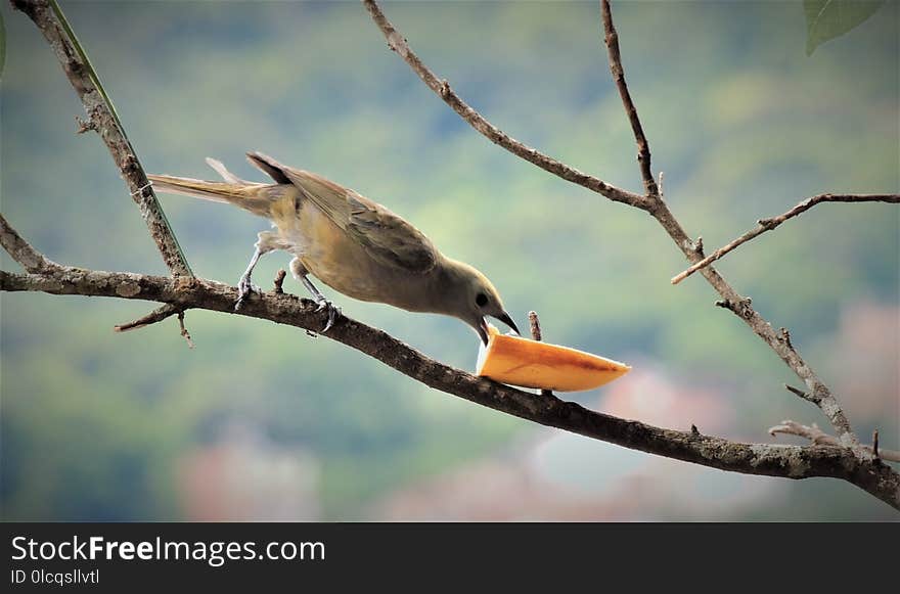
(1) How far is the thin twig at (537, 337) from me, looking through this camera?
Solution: Roughly 21 in.
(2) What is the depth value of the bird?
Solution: Roughly 21 in.
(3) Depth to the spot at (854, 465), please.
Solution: Roughly 20 in.
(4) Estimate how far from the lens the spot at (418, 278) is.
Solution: Roughly 22 in.
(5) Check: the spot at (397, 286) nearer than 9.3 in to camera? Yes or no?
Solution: No.
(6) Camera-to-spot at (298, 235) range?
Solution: Roughly 21 in.
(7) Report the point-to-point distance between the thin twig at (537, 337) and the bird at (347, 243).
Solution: Roughly 4 in.
